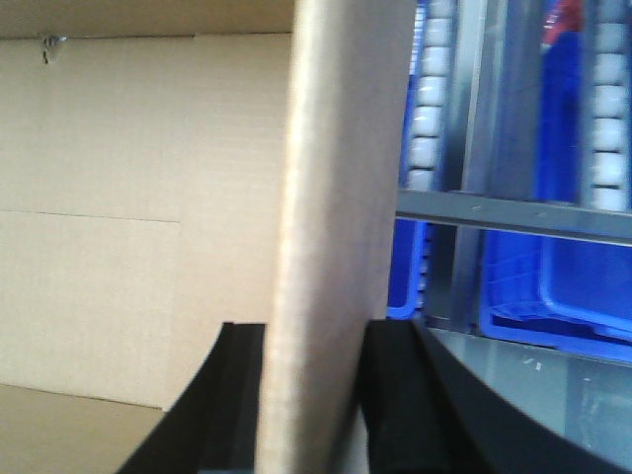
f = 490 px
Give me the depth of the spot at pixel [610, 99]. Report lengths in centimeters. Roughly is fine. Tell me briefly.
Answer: 49cm or so.
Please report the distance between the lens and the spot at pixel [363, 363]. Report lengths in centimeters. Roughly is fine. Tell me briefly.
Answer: Close to 10cm.
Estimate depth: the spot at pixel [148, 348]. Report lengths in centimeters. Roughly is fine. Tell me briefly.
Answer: Approximately 34cm.
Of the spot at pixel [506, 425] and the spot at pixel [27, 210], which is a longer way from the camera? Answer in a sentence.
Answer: I'd go with the spot at pixel [27, 210].
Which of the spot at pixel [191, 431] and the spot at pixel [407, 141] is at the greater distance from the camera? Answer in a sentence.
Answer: The spot at pixel [407, 141] is further.
